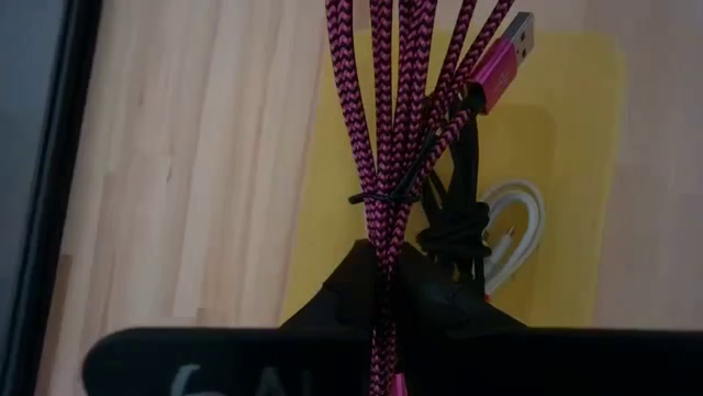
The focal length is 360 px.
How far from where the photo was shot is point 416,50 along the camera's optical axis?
0.087 metres

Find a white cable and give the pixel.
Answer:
(535, 220)

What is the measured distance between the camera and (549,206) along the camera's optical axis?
0.191 meters

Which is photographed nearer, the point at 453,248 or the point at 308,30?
the point at 453,248

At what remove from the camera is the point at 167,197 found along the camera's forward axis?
0.865ft

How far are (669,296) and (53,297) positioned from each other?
1.379 ft

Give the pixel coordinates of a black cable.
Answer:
(461, 215)

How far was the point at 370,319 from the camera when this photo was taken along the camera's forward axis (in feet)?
0.210

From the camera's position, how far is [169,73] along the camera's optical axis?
271 mm

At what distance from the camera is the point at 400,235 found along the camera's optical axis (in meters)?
0.094

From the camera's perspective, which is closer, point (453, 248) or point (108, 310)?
point (453, 248)

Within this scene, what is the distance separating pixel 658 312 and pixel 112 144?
0.376 meters

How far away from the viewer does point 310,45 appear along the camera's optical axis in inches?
9.39

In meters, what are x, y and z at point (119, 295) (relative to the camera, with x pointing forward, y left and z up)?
(0.271, 0.181, -0.072)

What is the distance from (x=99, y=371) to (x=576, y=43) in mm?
239

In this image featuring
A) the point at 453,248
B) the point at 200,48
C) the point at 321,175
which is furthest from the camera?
the point at 200,48

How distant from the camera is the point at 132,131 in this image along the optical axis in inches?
10.95

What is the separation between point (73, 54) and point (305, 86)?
220mm

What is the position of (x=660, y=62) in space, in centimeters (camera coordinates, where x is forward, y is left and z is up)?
(18.1, -15.8, 7.2)
